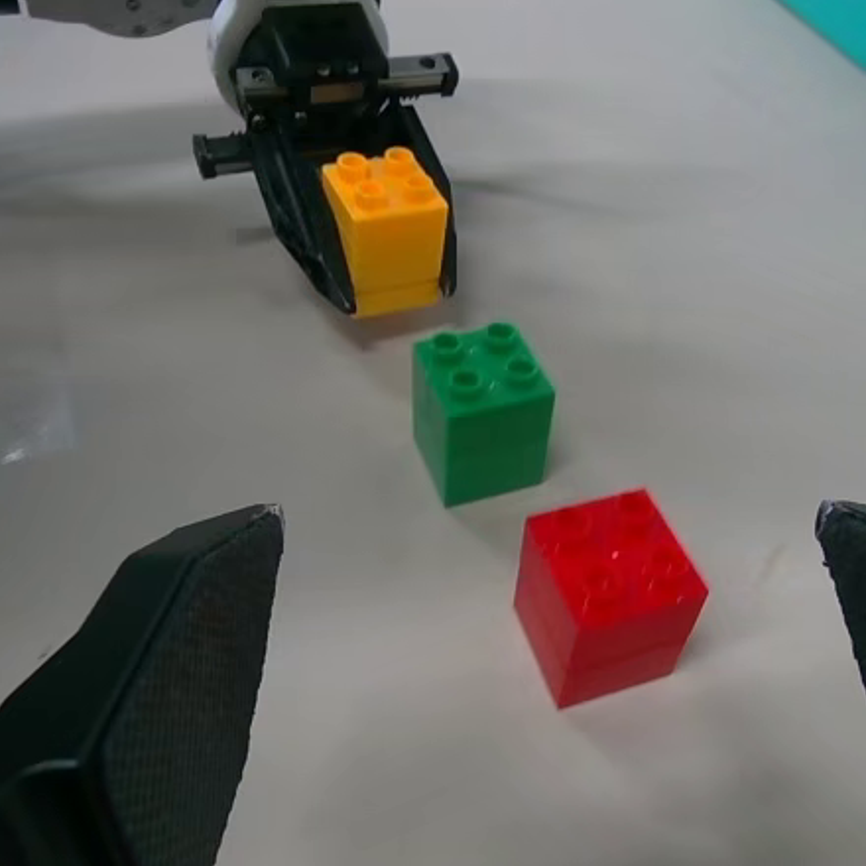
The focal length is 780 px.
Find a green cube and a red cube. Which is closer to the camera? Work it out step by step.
Green cube: at (481, 388), depth ≈ 19.4 cm
Red cube: at (609, 595), depth ≈ 15.7 cm
Depths: 15.7 < 19.4
Answer: red cube
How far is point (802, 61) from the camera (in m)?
0.433
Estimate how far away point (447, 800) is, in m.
0.158
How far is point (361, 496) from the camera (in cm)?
21.3
